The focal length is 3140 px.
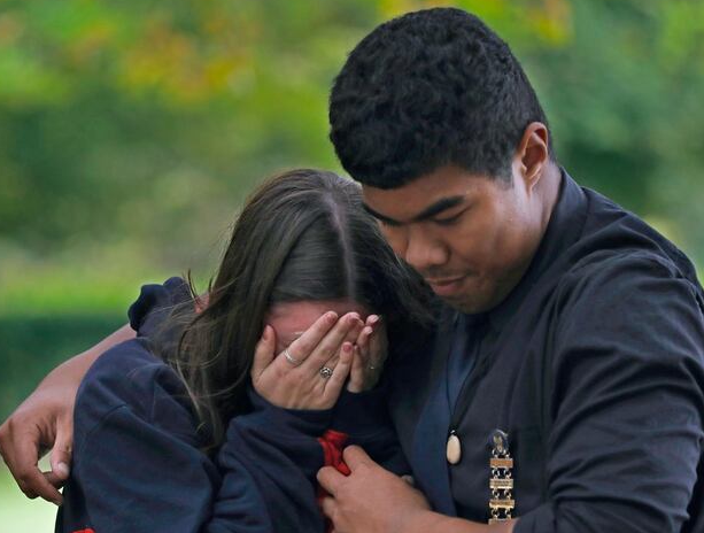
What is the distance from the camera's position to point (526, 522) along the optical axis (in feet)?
16.7

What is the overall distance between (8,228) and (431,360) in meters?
50.6

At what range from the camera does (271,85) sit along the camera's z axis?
3685cm

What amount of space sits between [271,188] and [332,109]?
109 cm

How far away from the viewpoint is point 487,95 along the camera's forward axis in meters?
5.34

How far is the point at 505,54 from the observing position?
5.49 metres

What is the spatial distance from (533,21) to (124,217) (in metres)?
41.0

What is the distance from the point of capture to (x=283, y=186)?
6578 millimetres

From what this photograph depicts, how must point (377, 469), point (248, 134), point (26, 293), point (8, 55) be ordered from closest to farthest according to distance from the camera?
point (377, 469)
point (8, 55)
point (26, 293)
point (248, 134)

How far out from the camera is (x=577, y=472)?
497 centimetres

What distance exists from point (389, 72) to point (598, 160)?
130 ft

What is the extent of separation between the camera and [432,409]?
5989 millimetres

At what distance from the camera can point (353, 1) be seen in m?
36.8

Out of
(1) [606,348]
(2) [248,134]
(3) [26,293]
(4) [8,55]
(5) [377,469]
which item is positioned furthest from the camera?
(2) [248,134]

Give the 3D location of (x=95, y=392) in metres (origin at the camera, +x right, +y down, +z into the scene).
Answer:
(-0.51, 0.25, 6.27)

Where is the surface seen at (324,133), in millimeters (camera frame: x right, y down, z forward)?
(-372, -1791, 42494)

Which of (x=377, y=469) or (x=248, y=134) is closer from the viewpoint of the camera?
(x=377, y=469)

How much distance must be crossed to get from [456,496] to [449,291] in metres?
0.38

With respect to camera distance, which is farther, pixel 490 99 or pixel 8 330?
pixel 8 330

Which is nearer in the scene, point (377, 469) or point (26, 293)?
point (377, 469)

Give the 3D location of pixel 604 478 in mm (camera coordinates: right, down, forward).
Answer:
(395, 331, 4903)

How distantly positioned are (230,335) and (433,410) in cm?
58

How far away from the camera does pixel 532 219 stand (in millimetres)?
5614
